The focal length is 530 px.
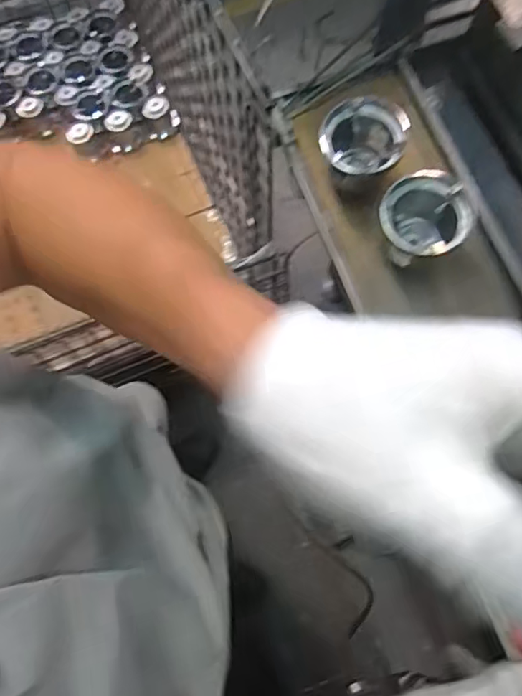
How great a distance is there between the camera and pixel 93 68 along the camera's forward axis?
4.367 ft

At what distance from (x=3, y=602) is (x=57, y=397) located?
0.150 m

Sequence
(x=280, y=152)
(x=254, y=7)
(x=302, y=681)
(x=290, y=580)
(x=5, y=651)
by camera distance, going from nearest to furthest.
(x=5, y=651)
(x=280, y=152)
(x=302, y=681)
(x=290, y=580)
(x=254, y=7)

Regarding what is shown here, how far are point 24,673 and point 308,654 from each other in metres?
1.117

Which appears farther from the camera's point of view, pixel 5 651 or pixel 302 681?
pixel 302 681

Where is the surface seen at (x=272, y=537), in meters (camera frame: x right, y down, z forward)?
(0.029, 0.459, 1.293)

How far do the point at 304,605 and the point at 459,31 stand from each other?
1150mm

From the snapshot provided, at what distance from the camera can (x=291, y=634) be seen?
1.194m

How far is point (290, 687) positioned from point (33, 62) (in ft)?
5.131

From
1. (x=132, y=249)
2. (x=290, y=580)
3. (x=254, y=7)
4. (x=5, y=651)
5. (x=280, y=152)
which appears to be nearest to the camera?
(x=5, y=651)

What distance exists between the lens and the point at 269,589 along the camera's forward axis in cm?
125.8

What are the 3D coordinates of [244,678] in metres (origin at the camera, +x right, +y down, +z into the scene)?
(-0.037, 0.721, 1.165)

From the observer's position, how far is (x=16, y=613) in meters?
0.198

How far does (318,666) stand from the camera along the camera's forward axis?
1.126 m

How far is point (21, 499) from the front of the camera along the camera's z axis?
0.752ft

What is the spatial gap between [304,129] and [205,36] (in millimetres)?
242

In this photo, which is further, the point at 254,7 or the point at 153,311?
the point at 254,7

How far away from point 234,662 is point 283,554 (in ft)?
0.830

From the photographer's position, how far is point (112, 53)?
1341 millimetres

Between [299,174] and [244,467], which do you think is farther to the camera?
[244,467]

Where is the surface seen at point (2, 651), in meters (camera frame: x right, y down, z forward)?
(-0.091, 0.106, 0.187)

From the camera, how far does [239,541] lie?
130.5 centimetres

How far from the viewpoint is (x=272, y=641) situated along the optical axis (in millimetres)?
1199
